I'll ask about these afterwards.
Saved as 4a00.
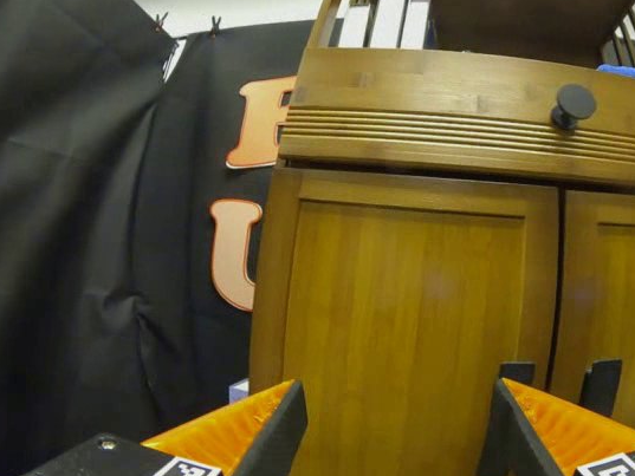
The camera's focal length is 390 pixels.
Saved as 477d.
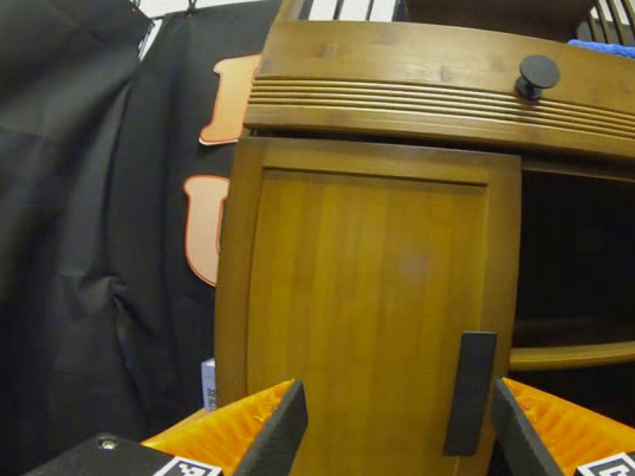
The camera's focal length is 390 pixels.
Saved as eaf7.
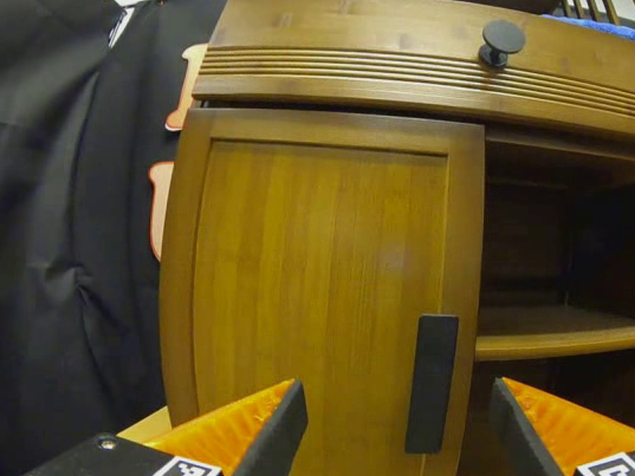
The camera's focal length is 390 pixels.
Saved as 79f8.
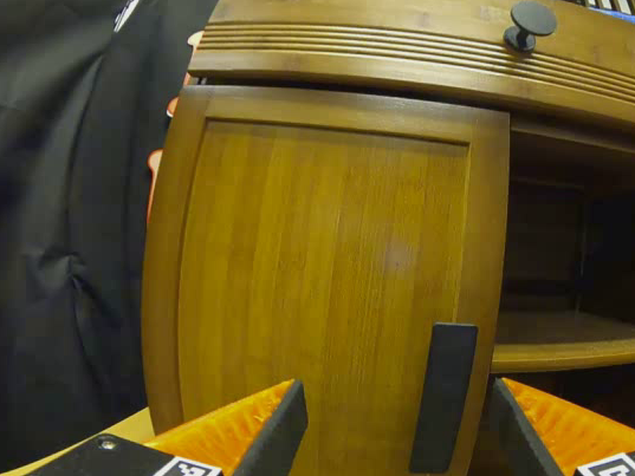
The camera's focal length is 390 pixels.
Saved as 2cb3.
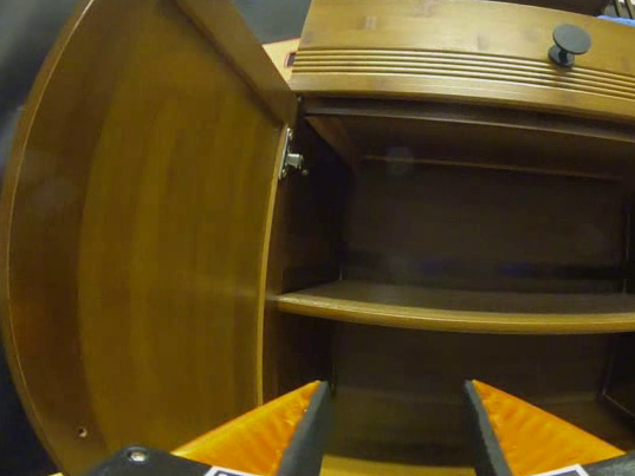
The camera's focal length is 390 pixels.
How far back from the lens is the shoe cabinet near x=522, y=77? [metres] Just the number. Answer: 0.283
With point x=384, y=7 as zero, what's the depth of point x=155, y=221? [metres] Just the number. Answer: -0.154
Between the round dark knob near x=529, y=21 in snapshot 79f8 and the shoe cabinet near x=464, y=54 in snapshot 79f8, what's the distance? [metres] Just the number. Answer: 0.061
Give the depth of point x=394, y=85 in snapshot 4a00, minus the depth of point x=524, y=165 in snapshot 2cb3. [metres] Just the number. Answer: -0.198
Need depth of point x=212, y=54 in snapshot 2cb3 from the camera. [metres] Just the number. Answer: 0.188
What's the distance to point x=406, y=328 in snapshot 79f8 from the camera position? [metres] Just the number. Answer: 0.259
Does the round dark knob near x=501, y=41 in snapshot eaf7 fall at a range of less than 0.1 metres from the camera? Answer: Nope.
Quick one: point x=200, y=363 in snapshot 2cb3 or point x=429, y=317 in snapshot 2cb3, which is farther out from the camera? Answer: point x=429, y=317 in snapshot 2cb3
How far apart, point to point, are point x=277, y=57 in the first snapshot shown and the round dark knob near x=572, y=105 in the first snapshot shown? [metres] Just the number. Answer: 0.917
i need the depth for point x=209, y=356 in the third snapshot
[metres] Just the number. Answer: 0.318
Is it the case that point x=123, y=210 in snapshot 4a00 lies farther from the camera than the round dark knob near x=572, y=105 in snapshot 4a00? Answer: Yep.
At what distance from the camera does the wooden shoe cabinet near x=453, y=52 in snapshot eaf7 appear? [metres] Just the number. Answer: 0.284
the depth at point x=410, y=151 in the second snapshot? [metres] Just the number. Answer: 0.318
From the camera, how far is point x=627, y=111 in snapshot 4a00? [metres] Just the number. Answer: 0.265
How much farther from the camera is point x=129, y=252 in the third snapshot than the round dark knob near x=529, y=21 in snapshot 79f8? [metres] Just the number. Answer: 0.747
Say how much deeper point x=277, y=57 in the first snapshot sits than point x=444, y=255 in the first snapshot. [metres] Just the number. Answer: 0.656
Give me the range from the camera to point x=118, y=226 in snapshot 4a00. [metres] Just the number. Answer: 0.932
